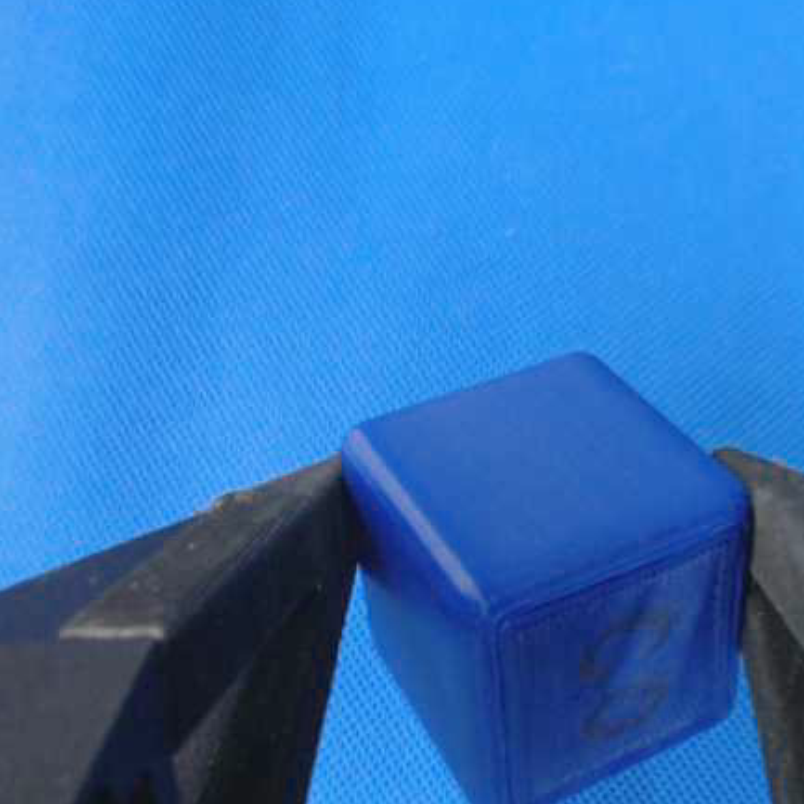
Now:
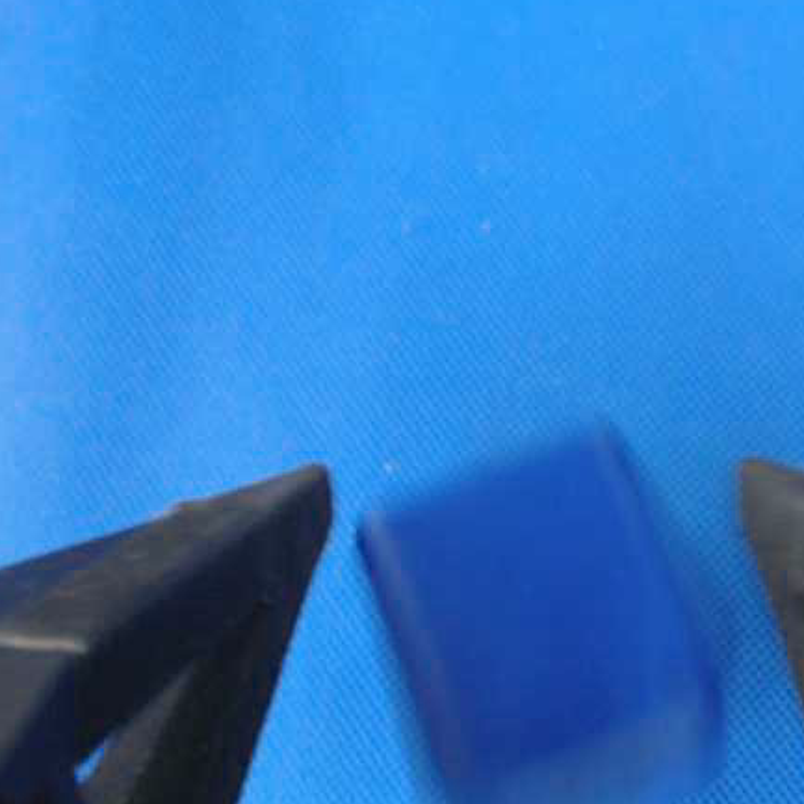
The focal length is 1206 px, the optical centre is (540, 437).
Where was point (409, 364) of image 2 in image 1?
[427, 363]
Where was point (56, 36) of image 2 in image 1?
[94, 20]
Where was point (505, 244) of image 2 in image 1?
[527, 250]
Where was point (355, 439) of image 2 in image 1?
hidden
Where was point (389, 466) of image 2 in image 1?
hidden
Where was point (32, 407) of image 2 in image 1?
[55, 385]
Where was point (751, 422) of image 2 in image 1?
[756, 437]
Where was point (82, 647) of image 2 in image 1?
on the gripper
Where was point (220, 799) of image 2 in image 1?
on the gripper
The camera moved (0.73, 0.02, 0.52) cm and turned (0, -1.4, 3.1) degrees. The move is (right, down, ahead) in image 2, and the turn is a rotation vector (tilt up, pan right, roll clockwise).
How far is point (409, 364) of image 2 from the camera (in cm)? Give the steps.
In image 1: (427, 363)
Lens distortion: small
Without the rotation = (427, 363) rotated by (0, 1.4, -3.1) degrees = (453, 369)
Shift in x = 453 − 409 = 44 px
Pixels from centre = 453 − 540 = -87 px
Depth = (focal length × move right − pixels from centre × move ahead) ÷ shift = (1206 × 0.73 − (-87) × 0.52) ÷ 44 = (880.38 − (-45.24)) ÷ 44 = 925.62 ÷ 44 = 21.0 cm
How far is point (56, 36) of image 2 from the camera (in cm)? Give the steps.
In image 1: (94, 20)
Lens distortion: small
Without the rotation = (94, 20) rotated by (0, 1.4, -3.1) degrees = (106, 47)
Shift in x = 106 − 56 = 50 px
Pixels from centre = 106 − 540 = -434 px
Depth = (focal length × move right − pixels from centre × move ahead) ÷ shift = (1206 × 0.73 − (-434) × 0.52) ÷ 50 = (880.38 − (-225.68)) ÷ 50 = 1106.06 ÷ 50 = 22.1 cm
